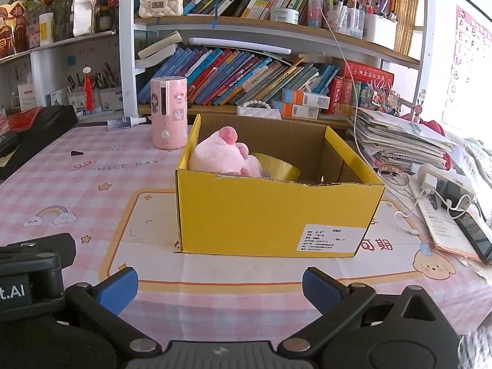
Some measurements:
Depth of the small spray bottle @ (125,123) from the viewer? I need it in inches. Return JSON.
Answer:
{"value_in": 28.5}
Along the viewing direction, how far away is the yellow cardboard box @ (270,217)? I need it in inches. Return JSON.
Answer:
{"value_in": 11.6}
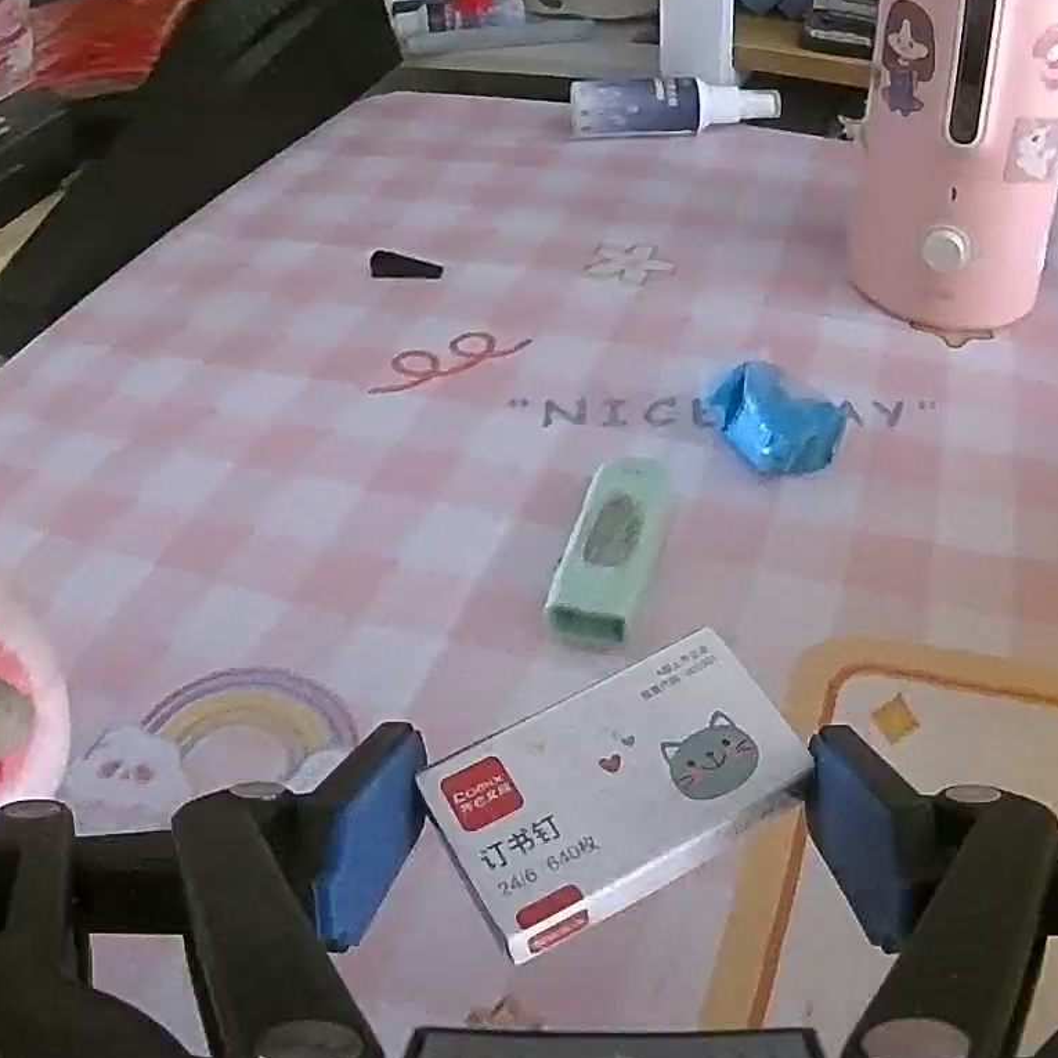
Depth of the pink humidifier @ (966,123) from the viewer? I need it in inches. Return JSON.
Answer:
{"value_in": 13.9}
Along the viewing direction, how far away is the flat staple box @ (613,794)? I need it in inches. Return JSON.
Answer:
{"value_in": 5.4}
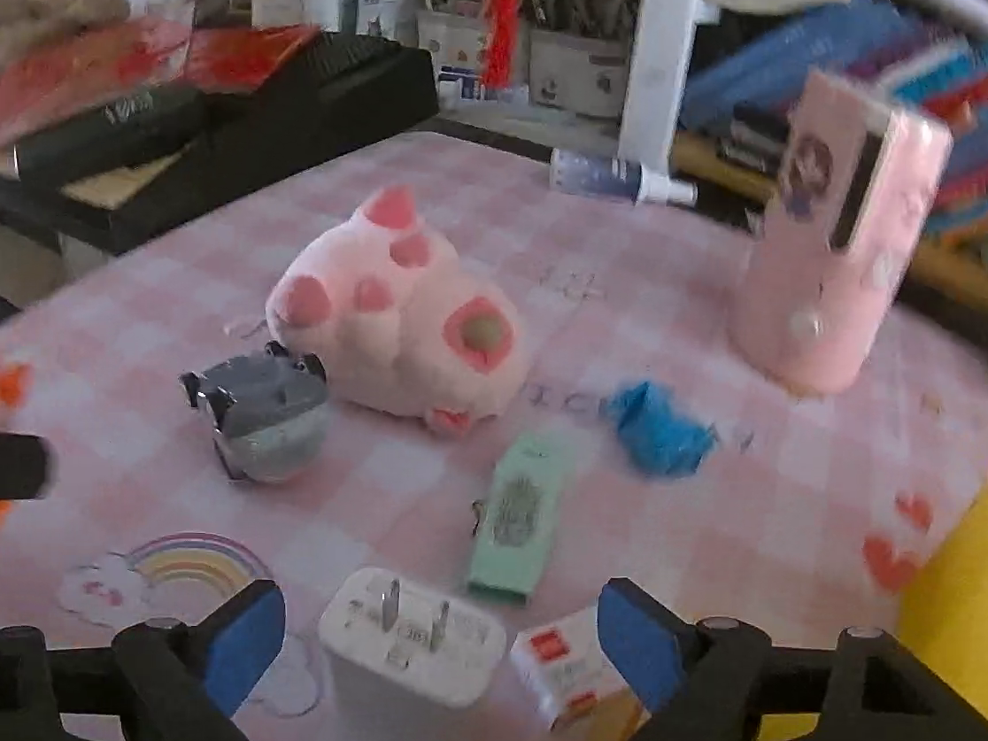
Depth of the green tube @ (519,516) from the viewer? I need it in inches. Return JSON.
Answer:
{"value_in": 9.1}
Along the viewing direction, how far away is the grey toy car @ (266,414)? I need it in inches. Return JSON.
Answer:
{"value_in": 8.7}
